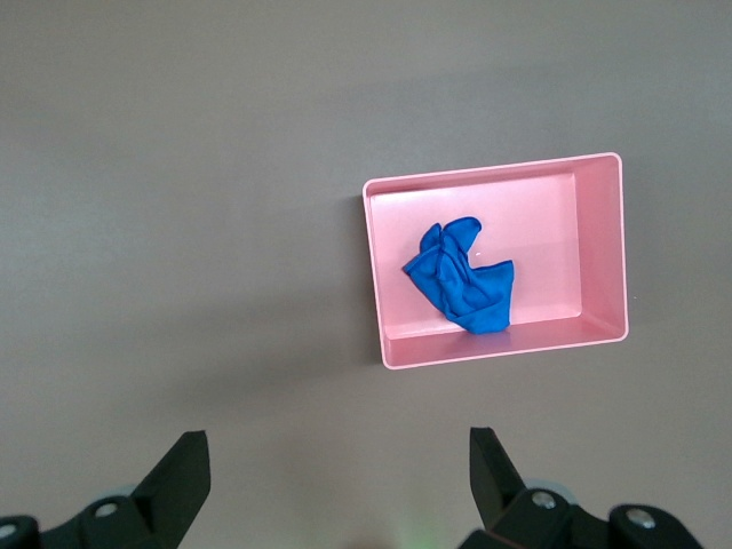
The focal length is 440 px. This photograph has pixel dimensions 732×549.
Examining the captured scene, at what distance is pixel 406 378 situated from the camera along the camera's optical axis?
2.181ft

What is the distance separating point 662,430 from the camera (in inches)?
26.88

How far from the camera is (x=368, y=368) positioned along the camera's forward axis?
0.662 m

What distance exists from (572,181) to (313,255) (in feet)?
1.257

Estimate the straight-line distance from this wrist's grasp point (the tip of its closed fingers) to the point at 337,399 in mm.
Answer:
521

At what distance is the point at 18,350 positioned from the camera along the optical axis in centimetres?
65.1

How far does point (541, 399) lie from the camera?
67.3 cm

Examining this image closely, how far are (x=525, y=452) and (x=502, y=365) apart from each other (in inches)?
5.82

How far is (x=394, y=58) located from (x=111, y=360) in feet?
1.958

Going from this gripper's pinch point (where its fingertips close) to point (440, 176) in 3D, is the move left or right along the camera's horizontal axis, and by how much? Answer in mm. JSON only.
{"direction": "right", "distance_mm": 101}

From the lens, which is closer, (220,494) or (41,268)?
(41,268)

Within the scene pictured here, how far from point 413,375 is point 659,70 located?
21.70 inches

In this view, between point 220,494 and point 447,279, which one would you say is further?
point 220,494

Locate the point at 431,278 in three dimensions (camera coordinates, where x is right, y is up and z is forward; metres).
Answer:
(0.088, -0.003, 0.624)

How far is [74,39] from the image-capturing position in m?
0.591

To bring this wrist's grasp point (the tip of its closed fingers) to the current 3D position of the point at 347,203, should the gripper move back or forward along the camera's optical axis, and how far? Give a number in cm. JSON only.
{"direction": "forward", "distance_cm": 46.3}

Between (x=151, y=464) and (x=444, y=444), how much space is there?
1.488 feet

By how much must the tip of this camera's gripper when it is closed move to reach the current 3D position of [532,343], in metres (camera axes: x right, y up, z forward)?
(0.226, -0.029, 0.418)

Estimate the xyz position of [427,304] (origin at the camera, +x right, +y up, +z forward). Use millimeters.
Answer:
(85, -42, 650)

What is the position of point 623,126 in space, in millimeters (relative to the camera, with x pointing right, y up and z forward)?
(358, 211, 616)

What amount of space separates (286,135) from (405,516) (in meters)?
0.607

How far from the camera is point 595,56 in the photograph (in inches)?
23.69

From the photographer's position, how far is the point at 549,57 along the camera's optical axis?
0.602m

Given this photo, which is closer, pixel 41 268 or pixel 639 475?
pixel 41 268

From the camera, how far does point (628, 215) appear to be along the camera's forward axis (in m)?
0.633
